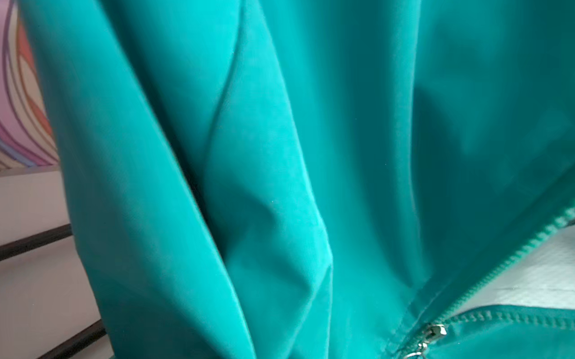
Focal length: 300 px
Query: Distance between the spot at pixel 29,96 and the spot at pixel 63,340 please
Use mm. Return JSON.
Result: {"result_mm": 378}
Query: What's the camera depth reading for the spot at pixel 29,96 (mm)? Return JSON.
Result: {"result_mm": 477}
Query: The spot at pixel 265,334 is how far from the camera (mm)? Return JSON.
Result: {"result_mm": 76}
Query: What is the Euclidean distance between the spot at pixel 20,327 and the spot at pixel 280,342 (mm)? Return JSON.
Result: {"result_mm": 443}
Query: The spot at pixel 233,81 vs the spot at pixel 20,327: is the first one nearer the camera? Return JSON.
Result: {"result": true}
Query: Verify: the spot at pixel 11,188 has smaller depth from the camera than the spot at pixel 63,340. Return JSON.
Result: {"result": false}
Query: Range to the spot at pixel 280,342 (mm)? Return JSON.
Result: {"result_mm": 75}
